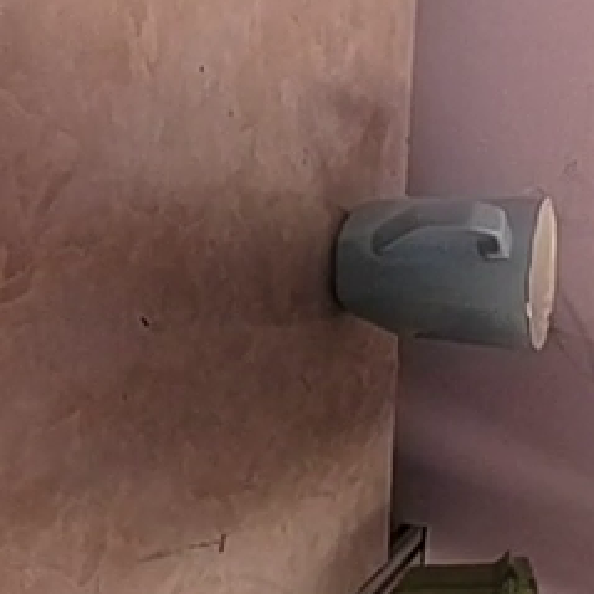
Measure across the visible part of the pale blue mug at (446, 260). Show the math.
Real size ≈ 7.4 cm
Endpoints: (446, 200), (446, 341)
Size in pixels = 341 - 200 = 141 px
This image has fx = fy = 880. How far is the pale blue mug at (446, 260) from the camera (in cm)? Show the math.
Distance = focal length · real size / size in pixels = 880 · 7.4 / 141 = 46.2 cm
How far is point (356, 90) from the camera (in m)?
0.484
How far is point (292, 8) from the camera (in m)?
0.393
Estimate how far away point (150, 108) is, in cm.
29.7
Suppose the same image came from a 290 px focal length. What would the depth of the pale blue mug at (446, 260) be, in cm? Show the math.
Distance = focal length · real size / size in pixels = 290 · 7.4 / 141 = 15.2 cm
